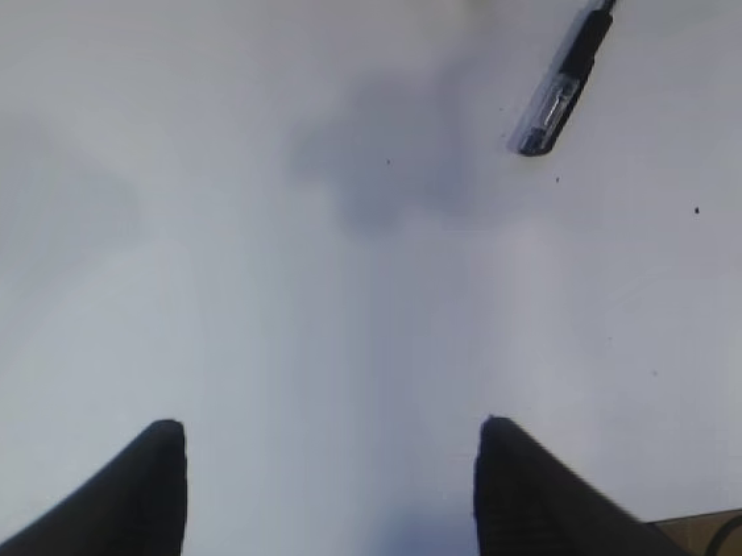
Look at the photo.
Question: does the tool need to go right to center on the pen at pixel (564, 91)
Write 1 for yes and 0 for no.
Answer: 1

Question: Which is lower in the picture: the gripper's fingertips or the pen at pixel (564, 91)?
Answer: The gripper's fingertips are lower in the picture.

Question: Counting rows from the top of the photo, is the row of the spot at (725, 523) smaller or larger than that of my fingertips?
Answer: The row number is larger for the spot at (725, 523).

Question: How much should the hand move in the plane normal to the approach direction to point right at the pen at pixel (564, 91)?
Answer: You'd move 4.0 in to the right and 2.1 in up.

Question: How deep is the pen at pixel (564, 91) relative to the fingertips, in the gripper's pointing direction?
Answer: Estimated 7.6 in.

